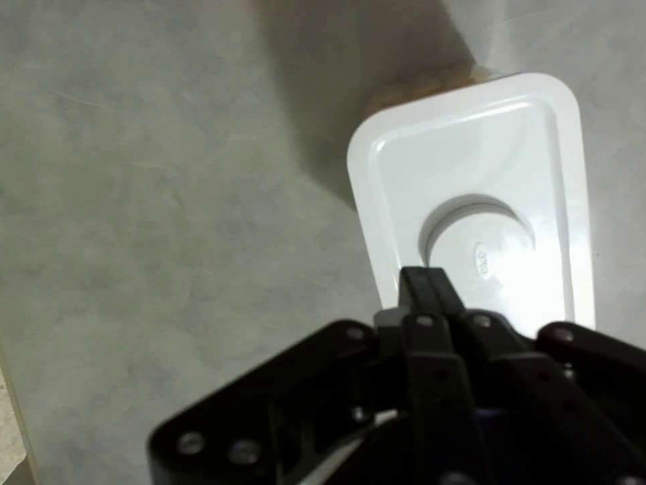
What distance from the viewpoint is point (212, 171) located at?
42.6cm

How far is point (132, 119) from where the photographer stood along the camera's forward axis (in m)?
0.417

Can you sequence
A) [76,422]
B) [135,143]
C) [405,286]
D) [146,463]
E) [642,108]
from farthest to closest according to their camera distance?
1. [76,422]
2. [135,143]
3. [642,108]
4. [405,286]
5. [146,463]

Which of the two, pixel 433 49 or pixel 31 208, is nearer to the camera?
pixel 433 49

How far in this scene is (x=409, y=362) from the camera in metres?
0.101

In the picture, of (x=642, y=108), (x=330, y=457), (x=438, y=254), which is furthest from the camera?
(x=642, y=108)

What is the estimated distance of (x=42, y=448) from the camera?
59.0cm

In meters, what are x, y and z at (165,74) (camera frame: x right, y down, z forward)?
(-0.125, -0.134, 0.399)

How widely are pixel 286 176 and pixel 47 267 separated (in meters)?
0.258

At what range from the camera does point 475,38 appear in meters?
0.360

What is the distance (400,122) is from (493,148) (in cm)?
4.7

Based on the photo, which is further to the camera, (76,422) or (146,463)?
(76,422)

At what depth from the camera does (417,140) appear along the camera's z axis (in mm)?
239

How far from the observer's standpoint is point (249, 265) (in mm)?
457

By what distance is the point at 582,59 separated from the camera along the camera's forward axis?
356 mm

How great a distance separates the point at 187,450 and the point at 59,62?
1.363 feet

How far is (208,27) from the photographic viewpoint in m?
0.381

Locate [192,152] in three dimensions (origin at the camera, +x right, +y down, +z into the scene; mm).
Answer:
(-110, -76, 422)

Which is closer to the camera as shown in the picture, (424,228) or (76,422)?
(424,228)

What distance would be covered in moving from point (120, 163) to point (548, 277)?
35.4 centimetres

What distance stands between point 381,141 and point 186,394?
1.301ft

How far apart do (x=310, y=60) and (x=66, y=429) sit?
1.609 feet

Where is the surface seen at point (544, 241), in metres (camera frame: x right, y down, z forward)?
(0.115, -0.001, 0.253)
